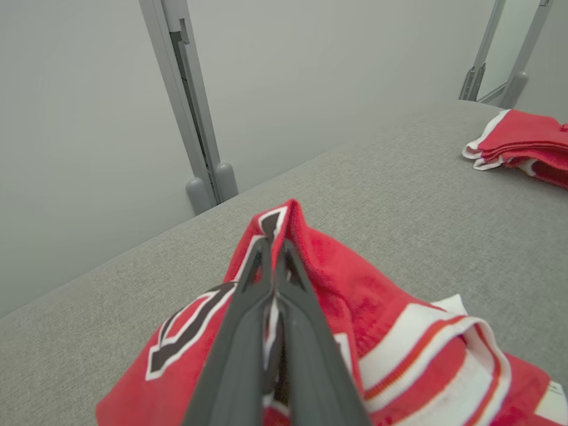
<question>Is pixel (425, 145) nearer the camera than pixel (422, 251), or is it the reverse?
A) pixel (425, 145)
B) pixel (422, 251)</question>
<answer>B</answer>
<question>Depth of pixel (523, 41) from the viewer?
A) 0.84 m
B) 1.73 m</question>
<answer>A</answer>
<question>Can you see whether pixel (144, 19) or pixel (273, 123) is farther from the camera?
A) pixel (273, 123)
B) pixel (144, 19)</question>
<answer>A</answer>
<question>Camera-to-pixel (538, 289) range?
A) 0.07 m
B) 0.41 m
C) 0.23 m
D) 0.13 m</question>
<answer>C</answer>
<question>Work out how far pixel (119, 301) is from the camera's viewpoint.
A) 0.60 m
B) 0.94 m
C) 0.24 m
D) 0.38 m</question>
<answer>C</answer>
